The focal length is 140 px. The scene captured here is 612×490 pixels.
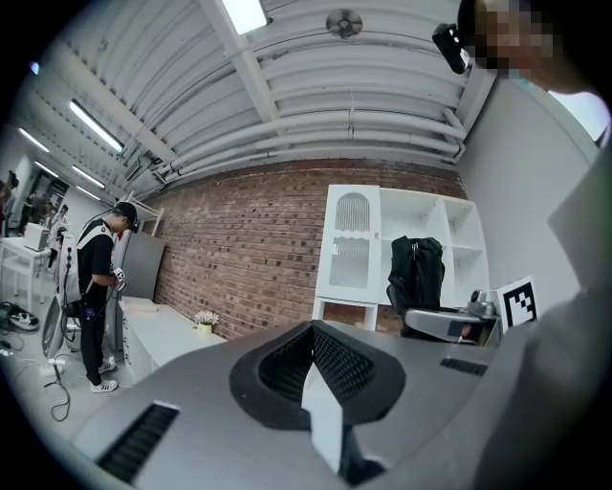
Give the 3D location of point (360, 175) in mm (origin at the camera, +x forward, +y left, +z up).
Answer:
(1163, -463, 624)

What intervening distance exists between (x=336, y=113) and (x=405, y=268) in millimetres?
1240

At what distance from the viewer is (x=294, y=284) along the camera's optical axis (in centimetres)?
101.1

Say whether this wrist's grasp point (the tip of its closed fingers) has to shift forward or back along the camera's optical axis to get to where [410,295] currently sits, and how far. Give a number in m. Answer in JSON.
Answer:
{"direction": "forward", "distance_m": 0.061}

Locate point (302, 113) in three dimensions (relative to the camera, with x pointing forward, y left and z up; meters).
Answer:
(1.158, 0.052, 1.347)

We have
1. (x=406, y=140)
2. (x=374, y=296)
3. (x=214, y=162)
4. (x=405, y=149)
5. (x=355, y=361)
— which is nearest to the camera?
(x=355, y=361)

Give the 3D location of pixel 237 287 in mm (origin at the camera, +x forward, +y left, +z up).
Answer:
(1099, 580, -346)

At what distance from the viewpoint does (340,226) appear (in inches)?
28.80

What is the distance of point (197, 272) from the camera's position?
1.248 meters

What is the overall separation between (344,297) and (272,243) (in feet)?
2.417

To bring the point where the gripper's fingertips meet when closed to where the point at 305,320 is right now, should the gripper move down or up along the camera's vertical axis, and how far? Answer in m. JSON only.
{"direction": "down", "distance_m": 0.456}

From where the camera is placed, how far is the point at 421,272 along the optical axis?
165 millimetres

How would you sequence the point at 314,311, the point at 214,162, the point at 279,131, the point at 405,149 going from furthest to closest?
1. the point at 214,162
2. the point at 279,131
3. the point at 405,149
4. the point at 314,311

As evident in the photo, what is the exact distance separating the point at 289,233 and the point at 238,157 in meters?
1.140

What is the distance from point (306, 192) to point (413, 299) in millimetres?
1194

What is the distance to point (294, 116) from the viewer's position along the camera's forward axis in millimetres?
1194

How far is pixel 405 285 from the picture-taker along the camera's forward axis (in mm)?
176

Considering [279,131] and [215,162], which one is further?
[215,162]

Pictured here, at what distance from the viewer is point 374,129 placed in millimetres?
938

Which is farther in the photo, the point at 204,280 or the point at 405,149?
the point at 204,280

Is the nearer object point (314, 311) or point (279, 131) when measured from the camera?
point (314, 311)

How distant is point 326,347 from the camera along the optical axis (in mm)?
86

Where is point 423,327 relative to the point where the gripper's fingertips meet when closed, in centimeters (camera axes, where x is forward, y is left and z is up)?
(3.6, -14.5, -5.5)

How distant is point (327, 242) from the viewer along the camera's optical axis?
0.722m

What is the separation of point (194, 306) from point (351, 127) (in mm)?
2155

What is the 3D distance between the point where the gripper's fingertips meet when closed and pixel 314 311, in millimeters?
601

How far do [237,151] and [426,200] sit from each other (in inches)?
68.49
